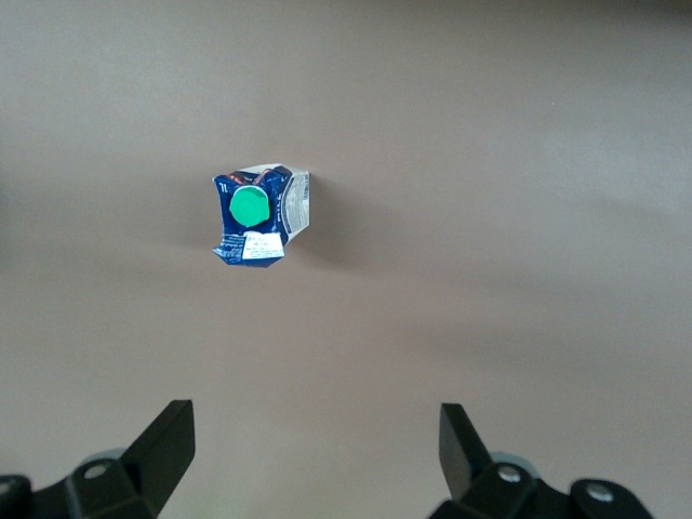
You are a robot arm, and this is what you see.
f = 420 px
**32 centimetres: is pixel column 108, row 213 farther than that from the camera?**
yes

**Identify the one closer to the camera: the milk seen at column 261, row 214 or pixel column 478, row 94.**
the milk seen at column 261, row 214

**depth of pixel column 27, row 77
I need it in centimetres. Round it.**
51 centimetres

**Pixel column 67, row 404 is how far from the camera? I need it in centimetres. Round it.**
61 centimetres

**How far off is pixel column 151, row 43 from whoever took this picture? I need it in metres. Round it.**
0.50 metres

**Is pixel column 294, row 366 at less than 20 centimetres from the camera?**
no

